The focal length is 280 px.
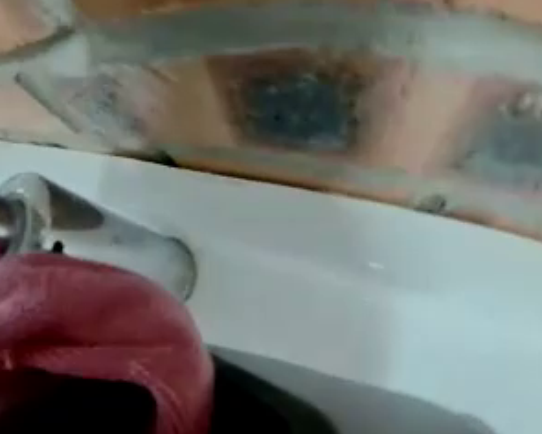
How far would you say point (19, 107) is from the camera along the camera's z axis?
10.0cm

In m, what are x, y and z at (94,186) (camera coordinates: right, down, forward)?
(-0.103, -0.018, 0.140)

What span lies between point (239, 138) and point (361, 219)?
0.187 ft

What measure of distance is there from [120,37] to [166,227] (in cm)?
9.4

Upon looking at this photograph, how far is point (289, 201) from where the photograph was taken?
0.388 ft

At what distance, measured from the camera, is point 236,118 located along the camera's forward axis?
82mm

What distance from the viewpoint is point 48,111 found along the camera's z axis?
10.0 cm

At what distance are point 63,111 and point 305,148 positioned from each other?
0.107 metres

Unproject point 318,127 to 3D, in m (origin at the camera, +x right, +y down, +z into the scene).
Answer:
(0.014, -0.024, 0.078)

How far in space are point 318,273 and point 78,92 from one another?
0.122 meters

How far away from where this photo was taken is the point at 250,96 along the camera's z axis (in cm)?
7.1

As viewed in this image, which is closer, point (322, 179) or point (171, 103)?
point (171, 103)

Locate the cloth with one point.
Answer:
[70, 331]

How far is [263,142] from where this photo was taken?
0.300 feet

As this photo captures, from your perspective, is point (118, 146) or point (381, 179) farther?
point (118, 146)

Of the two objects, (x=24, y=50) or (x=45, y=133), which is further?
(x=45, y=133)

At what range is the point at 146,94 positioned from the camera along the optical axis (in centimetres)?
7.8

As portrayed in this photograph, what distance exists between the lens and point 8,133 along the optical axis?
14.0 cm
